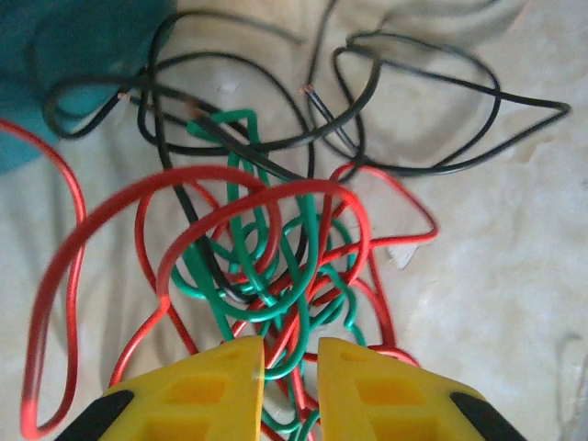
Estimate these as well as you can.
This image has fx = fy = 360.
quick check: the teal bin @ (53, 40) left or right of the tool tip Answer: Pretty sure it's left.
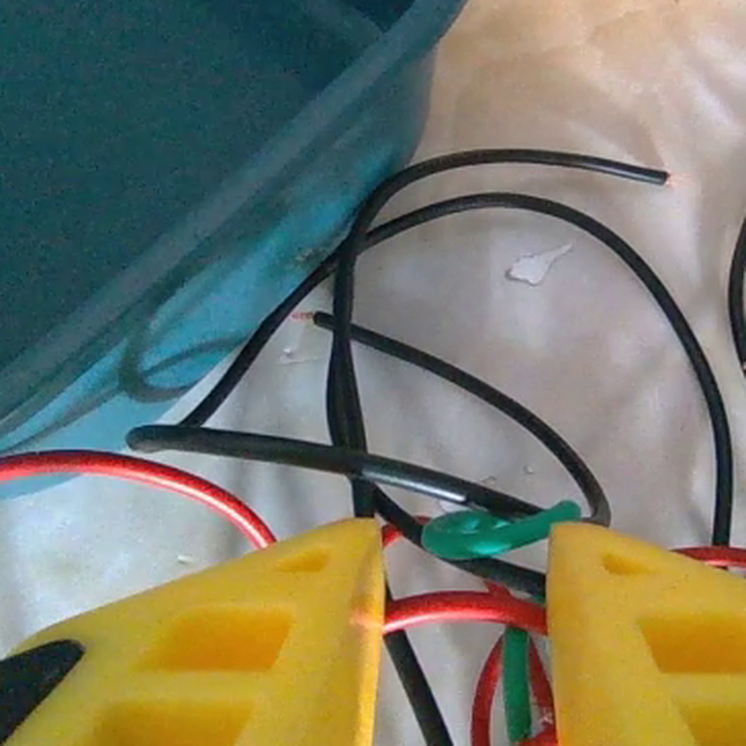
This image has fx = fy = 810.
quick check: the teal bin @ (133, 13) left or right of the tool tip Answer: Pretty sure it's left.
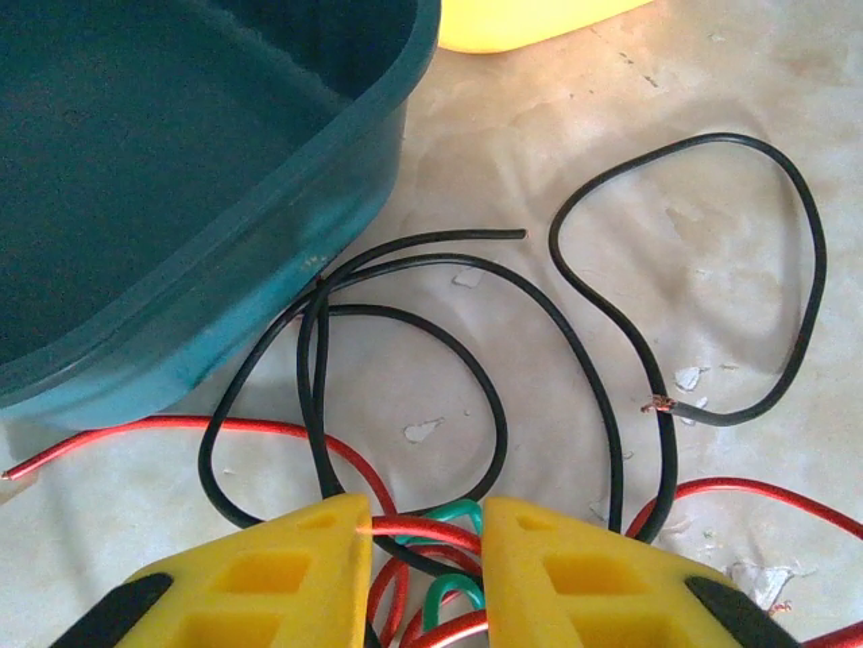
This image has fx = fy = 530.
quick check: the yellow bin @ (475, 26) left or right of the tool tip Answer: Pretty sure it's right.
